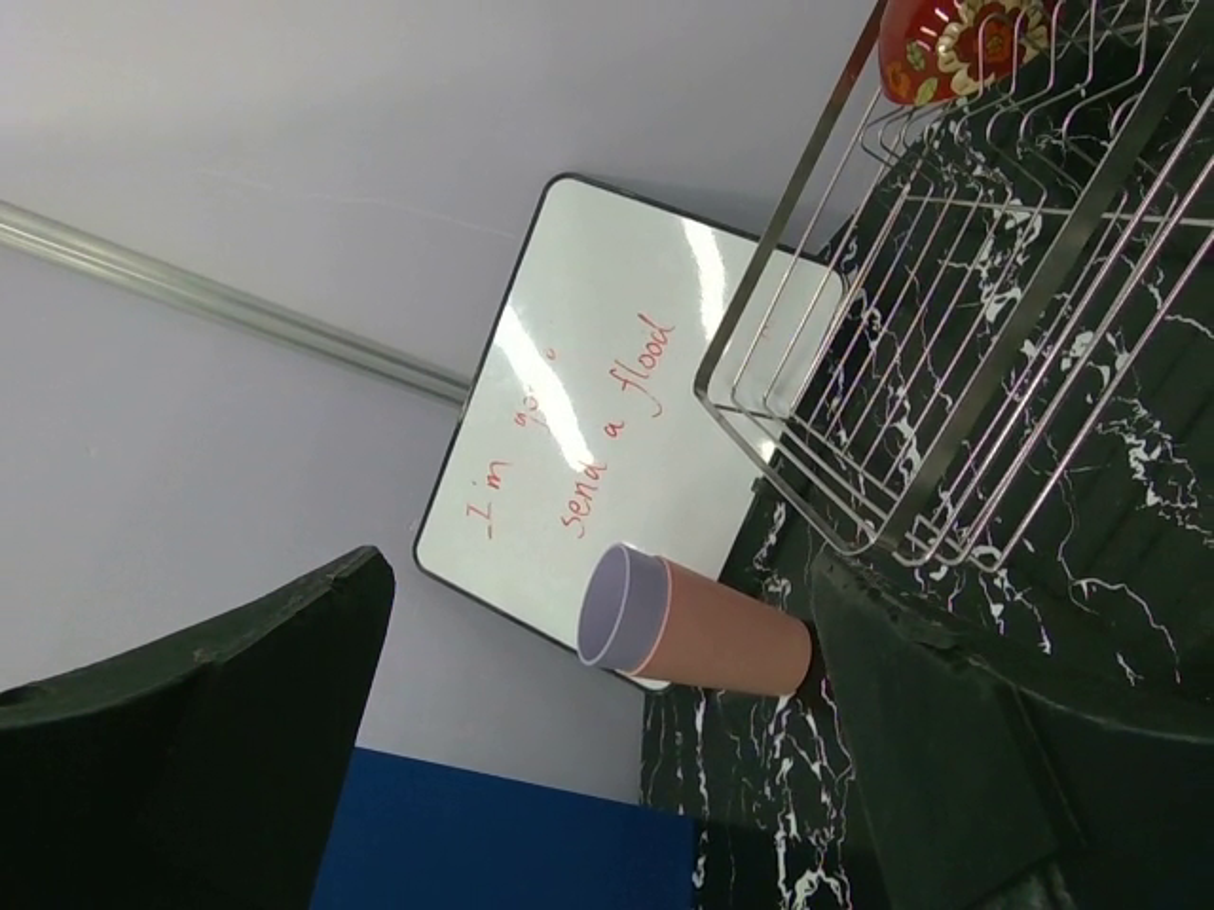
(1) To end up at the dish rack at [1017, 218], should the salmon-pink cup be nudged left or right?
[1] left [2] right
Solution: [2] right
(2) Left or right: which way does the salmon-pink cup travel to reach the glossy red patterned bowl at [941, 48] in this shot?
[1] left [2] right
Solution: [2] right
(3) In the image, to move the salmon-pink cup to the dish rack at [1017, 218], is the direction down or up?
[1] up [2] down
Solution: [1] up
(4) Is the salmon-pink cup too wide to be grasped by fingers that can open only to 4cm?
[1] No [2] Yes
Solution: [2] Yes
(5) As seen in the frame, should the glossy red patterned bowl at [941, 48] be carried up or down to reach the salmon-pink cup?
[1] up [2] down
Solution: [2] down
